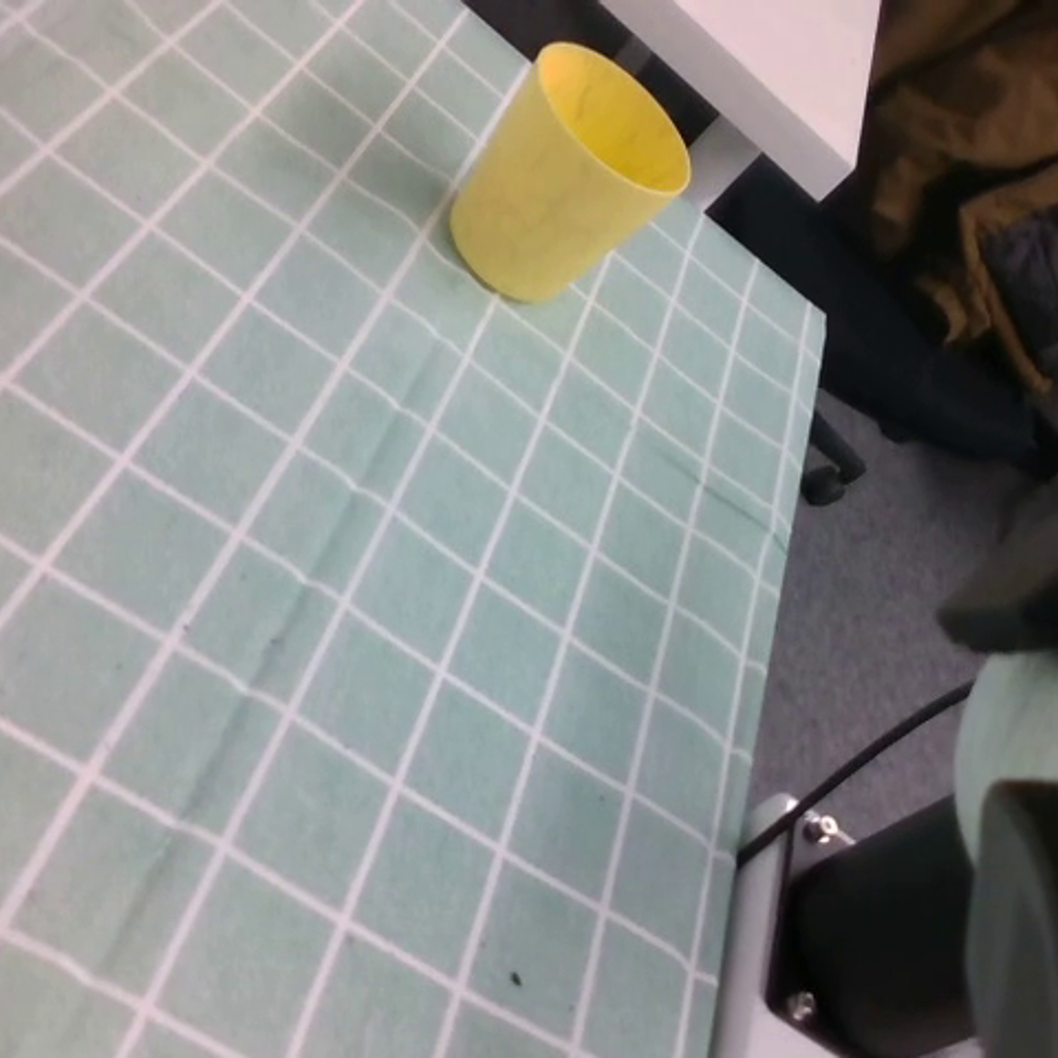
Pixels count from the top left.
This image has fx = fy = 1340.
is the yellow cup thinner than 3 cm across
True or false?
false
how long the yellow cup in real life
Tell me briefly.
Maybe 10.2 cm.
Please give distance of the green grid mat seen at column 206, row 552 from the yellow cup seen at column 563, row 170. Tell me briefly.
Estimated: 20.7 cm.
